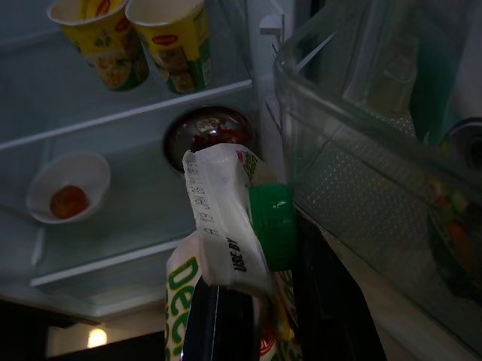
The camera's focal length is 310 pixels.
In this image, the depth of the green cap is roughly 8 centimetres.
